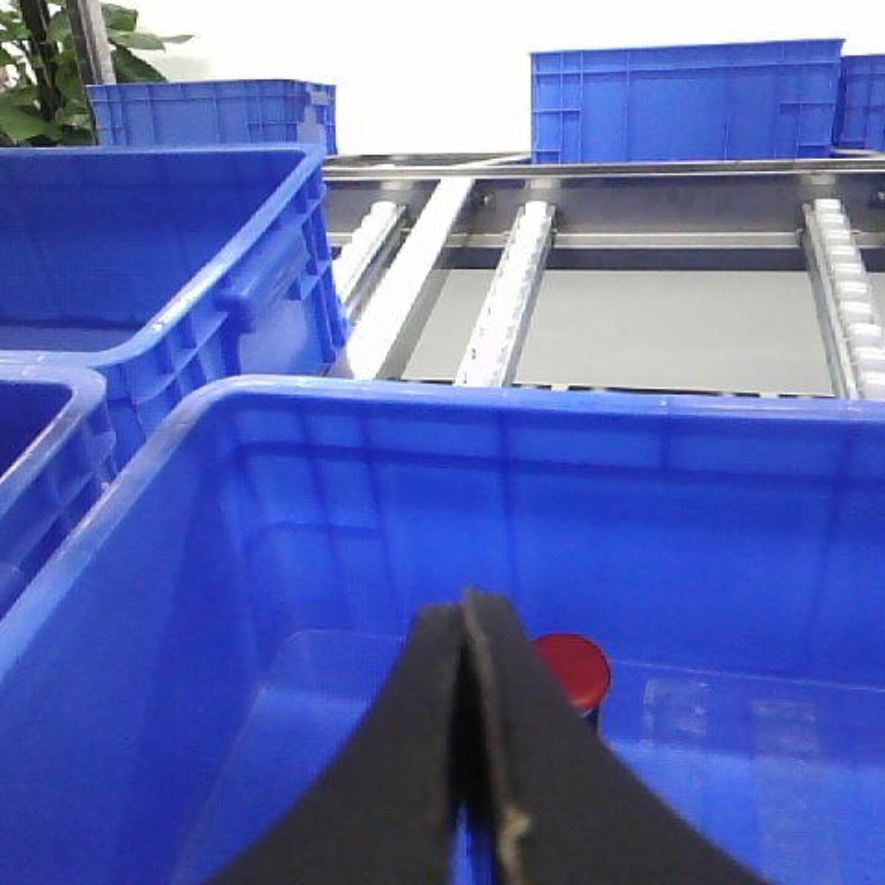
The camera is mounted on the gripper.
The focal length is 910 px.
1. How far must the fingertips go to be at the red button at pixel 579,670, in mm?
274 millimeters
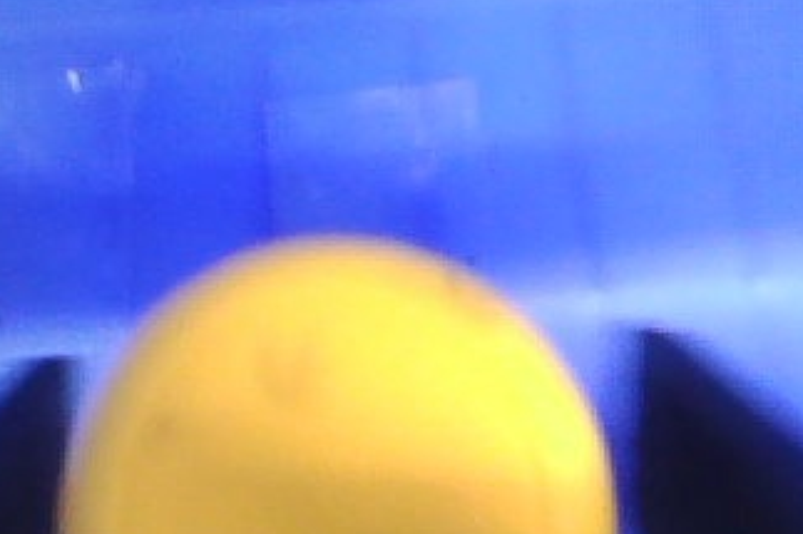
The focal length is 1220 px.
2. How far must the fingertips go to be at the yellow button at pixel 341,493, in mm?
29 millimeters
